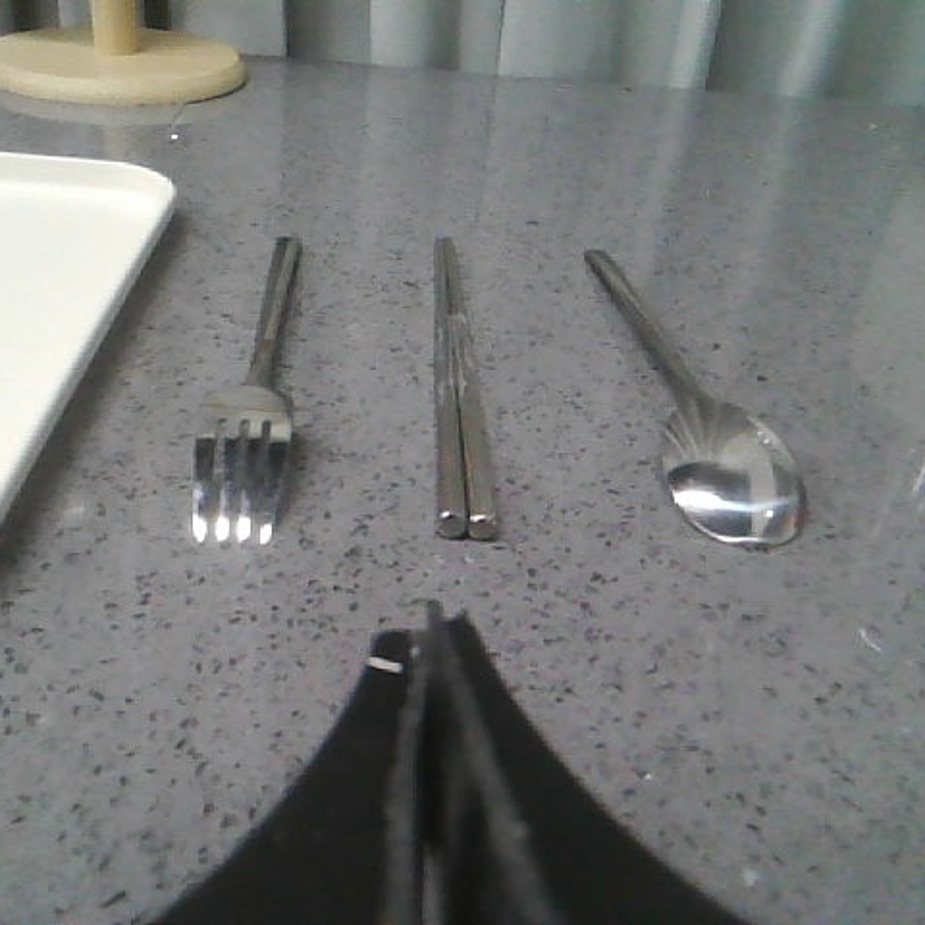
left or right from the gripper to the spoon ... right
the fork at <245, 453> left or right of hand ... left
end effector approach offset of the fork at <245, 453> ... 11.3 centimeters
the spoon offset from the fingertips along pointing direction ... 13.6 centimeters
